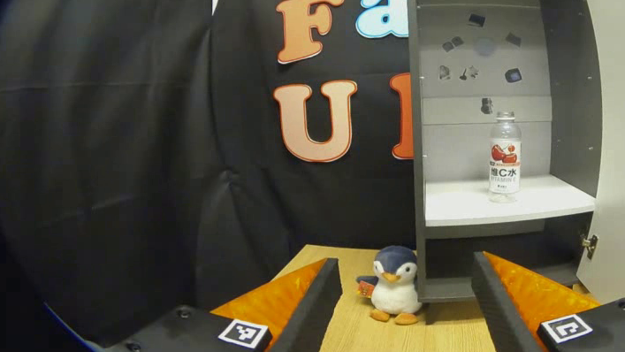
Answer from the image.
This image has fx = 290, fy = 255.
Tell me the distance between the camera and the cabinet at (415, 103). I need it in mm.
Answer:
414 millimetres
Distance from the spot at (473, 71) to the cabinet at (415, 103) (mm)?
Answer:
374 millimetres
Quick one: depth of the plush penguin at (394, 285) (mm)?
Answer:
608 millimetres
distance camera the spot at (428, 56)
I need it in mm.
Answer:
661 millimetres
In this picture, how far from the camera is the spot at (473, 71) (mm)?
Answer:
619 millimetres
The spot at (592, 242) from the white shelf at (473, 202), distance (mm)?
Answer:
280 millimetres
